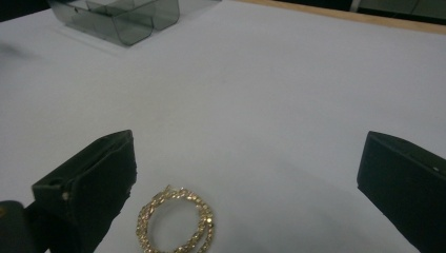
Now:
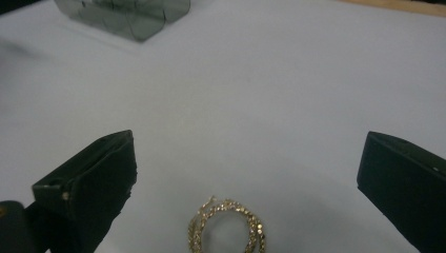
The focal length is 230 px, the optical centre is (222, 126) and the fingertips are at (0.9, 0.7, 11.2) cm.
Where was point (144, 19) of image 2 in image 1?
[133, 27]
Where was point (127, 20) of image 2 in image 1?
[115, 27]
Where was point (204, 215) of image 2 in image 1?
[155, 201]
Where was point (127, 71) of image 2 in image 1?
[110, 72]
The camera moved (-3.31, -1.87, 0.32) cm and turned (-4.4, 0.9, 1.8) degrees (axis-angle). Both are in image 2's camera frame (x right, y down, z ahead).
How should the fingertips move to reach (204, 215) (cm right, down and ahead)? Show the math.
Same point in image 1: (155, 201)
Lens distortion: small
With the camera's turn undone = (155, 201) rotated by (4.4, -0.9, -1.8) degrees = (155, 184)
Disparity in x = 155 - 204 = -49 px
Pixels from centre = 155 - 222 = -67 px
Depth = (focal length * move right - pixels from centre * move ahead) / disparity = (230 * (-3.31) - (-67) * 0.32) / (-49) = (-761.3 - (-21.44)) / (-49) = -739.86 / (-49) = 15.1 cm
Right of the camera = (x - centre x) * depth / focal length = (204 - 222) * 15.1 / 230 = -1.2 cm
Down from the camera = (y - centre y) * depth / focal length = (215 - 126) * 15.1 / 230 = 5.8 cm
Offset = (right, down, depth) - fingertips = (-1.2, 5.8, 15.1) - (0.9, 0.7, 11.2) = (-2.1, 5.1, 3.9) cm
Would the fingertips close on that exact spot? no
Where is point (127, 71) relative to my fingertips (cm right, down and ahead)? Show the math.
Same point in image 1: (110, 72)
Lens distortion: small
With the camera's turn undone = (110, 72) rotated by (4.4, -0.9, -1.8) degrees = (101, 56)
Disparity in x = 101 - 127 = -26 px
Pixels from centre = 101 - 222 = -121 px
Depth = (focal length * move right - pixels from centre * move ahead) / disparity = (230 * (-3.31) - (-121) * 0.32) / (-26) = (-761.3 - (-38.72)) / (-26) = -722.58 / (-26) = 27.8 cm
Right of the camera = (x - centre x) * depth / focal length = (127 - 222) * 27.8 / 230 = -11.5 cm
Down from the camera = (y - centre y) * depth / focal length = (71 - 126) * 27.8 / 230 = -6.6 cm
Offset = (right, down, depth) - fingertips = (-11.5, -6.6, 27.8) - (0.9, 0.7, 11.2) = (-12.4, -7.3, 16.6) cm
Would the fingertips close on that exact spot? no
